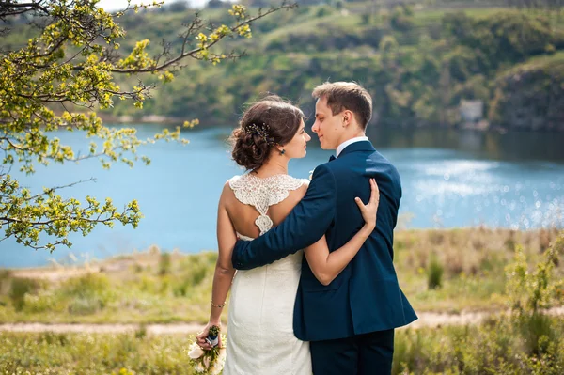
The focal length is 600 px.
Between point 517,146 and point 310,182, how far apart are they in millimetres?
56661

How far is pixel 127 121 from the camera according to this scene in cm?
6750

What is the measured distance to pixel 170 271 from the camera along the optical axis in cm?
1049

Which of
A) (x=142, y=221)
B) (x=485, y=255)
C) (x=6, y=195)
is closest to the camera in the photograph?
(x=6, y=195)

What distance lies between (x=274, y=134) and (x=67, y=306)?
19.3 ft

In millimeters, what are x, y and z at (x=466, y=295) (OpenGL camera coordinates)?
(2323, -1360, -7551)

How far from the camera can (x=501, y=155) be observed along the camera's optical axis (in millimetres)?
48594

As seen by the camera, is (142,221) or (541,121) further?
(541,121)

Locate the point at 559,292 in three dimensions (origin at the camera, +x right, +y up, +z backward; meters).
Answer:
(2.48, -0.94, -5.35)

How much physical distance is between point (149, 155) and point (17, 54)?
4610 centimetres

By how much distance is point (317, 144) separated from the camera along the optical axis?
56062 mm

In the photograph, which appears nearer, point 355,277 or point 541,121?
point 355,277

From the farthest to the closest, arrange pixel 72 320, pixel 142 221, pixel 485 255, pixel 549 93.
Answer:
pixel 549 93 → pixel 142 221 → pixel 485 255 → pixel 72 320

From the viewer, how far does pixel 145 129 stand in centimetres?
5991

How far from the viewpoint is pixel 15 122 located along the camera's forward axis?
12.0 feet

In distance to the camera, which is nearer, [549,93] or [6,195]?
[6,195]

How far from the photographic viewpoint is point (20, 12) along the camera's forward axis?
3133 mm

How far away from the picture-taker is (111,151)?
178 inches

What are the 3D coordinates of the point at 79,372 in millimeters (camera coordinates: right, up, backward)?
(-1566, -1432, -4641)

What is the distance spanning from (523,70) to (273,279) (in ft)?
260

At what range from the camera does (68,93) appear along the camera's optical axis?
9.96 ft

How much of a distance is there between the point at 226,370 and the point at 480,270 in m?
6.71

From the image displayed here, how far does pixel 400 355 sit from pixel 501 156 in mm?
46596
